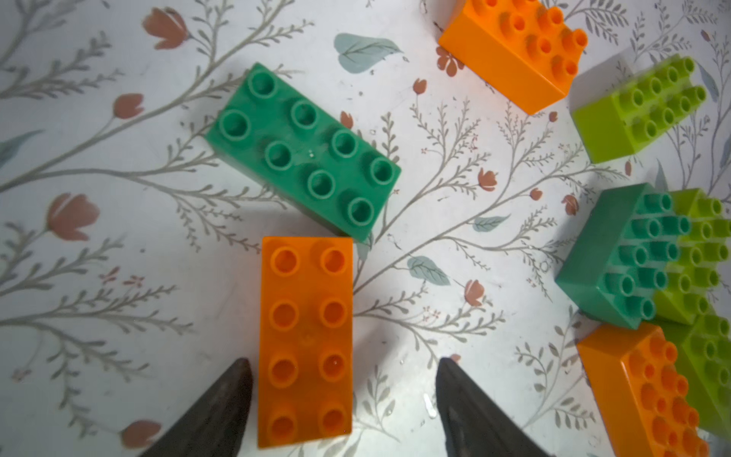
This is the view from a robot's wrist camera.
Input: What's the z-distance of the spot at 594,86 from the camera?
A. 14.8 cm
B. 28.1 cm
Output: A
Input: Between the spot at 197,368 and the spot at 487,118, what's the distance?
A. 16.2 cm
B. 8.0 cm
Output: A
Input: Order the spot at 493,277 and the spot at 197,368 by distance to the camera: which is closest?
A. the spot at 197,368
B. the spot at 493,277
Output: A
